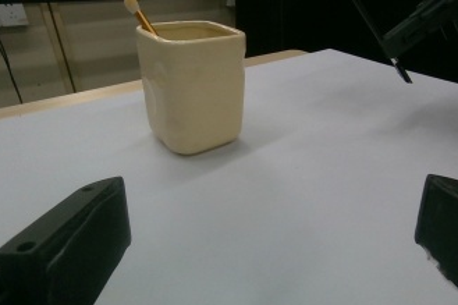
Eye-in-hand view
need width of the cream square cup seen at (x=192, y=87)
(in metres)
0.096 metres
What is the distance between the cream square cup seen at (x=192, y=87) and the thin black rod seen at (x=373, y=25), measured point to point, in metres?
0.219 metres
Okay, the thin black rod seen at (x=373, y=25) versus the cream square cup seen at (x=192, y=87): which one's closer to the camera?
the cream square cup
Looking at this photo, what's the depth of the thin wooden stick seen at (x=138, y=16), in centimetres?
27.0 centimetres
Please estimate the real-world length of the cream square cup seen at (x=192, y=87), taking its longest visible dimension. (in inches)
5.4 inches
